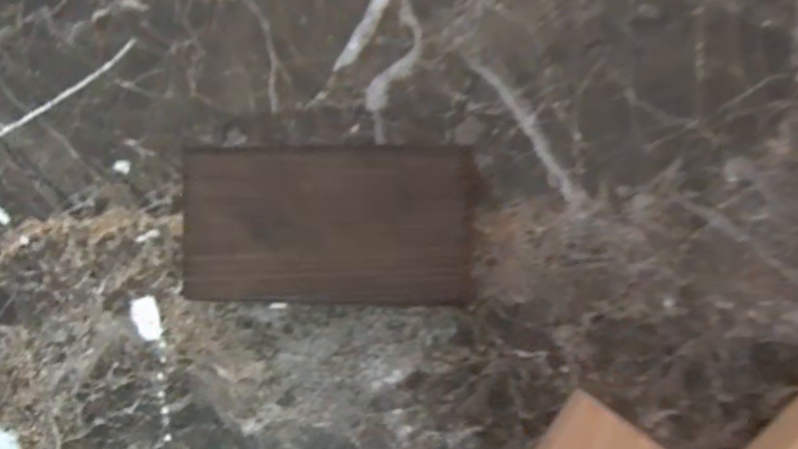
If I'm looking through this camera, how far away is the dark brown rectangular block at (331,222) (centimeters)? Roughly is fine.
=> 13
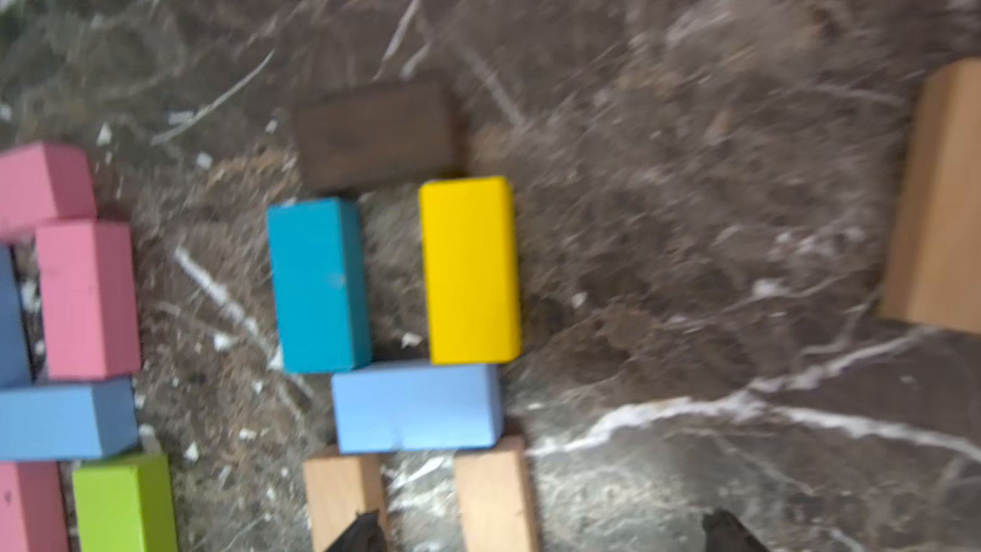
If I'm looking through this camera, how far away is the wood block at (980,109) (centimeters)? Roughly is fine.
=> 13
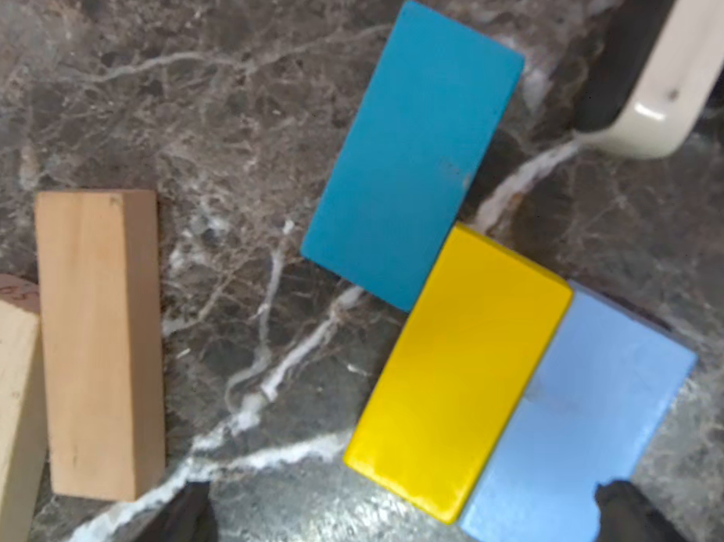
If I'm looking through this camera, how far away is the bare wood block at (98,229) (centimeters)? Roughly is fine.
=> 13
